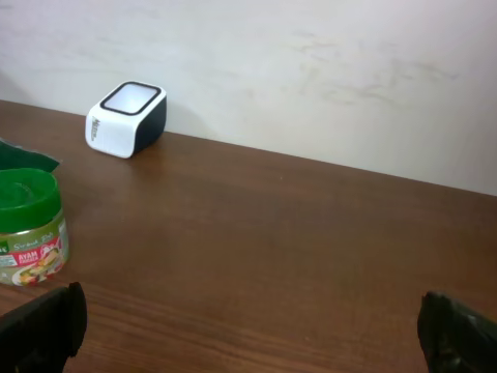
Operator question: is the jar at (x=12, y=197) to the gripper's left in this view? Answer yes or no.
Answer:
Yes.
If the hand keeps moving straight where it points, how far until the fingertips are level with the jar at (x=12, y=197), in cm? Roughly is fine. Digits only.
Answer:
17
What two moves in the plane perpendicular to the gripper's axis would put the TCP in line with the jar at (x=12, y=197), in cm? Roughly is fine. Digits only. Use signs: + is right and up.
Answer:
[-19, -5]
